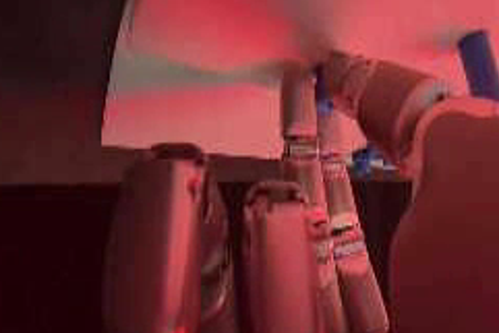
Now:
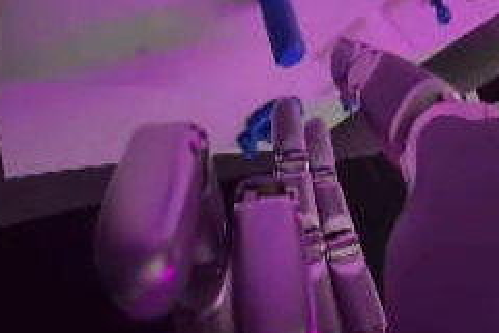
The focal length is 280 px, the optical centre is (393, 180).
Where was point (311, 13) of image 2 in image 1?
hidden
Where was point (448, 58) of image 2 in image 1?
out of view
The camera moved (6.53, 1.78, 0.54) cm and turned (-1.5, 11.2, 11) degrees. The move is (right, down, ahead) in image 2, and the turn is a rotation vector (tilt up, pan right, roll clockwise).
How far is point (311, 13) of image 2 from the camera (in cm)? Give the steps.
Match in image 1: hidden, so can't triangulate
Depth ≈ 17.7 cm
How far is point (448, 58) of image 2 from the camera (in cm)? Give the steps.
Match in image 1: out of view, so can't triangulate
Depth ≈ 40.2 cm
